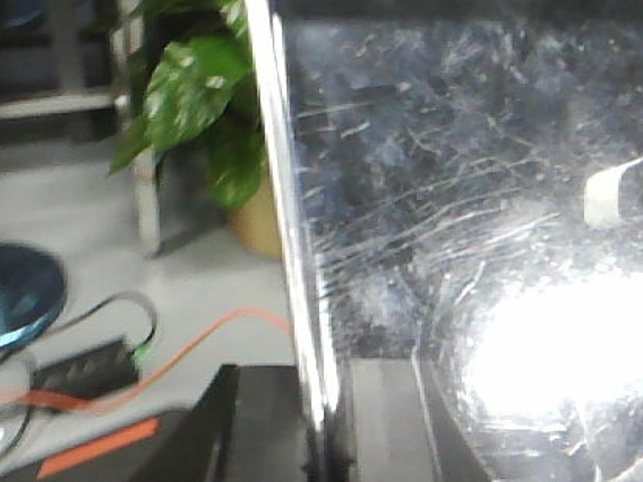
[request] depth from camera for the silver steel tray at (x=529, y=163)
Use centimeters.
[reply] 17.8 centimeters.
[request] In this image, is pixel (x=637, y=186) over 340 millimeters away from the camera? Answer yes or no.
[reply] No.
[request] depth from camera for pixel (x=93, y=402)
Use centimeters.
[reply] 130.1 centimeters.
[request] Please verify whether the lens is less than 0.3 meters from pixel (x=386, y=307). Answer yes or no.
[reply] Yes.
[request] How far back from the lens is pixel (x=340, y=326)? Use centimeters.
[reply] 15.7 centimeters.
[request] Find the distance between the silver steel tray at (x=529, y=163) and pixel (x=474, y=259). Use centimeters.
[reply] 2.9 centimeters.
